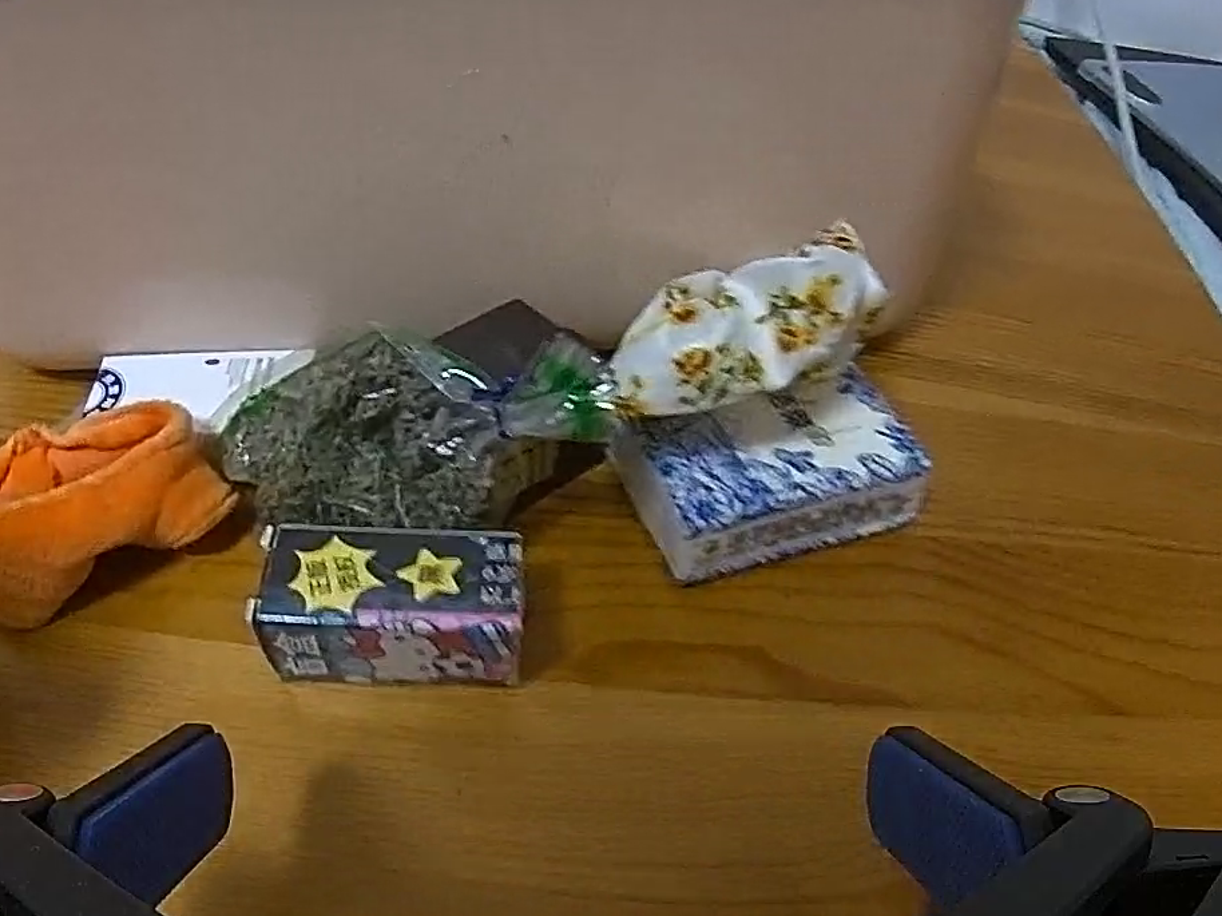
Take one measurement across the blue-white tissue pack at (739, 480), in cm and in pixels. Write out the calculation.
Physical span ≈ 6.6 cm
Edge pixels: (636, 508), (912, 434)
Apparent span = sqrt((912 - 636)^2 + (508 - 434)^2) = 286 px
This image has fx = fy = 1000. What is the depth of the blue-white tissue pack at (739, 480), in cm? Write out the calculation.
Depth = focal length * physical span / apparent span = 1000 * 6.6 / 286 = 23.1 cm
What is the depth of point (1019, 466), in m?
0.246
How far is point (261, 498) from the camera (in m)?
0.209
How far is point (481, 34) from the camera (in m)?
0.182
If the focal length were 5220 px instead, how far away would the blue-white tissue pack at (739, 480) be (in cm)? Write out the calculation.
Depth = focal length * physical span / apparent span = 5220 * 6.6 / 286 = 120.5 cm
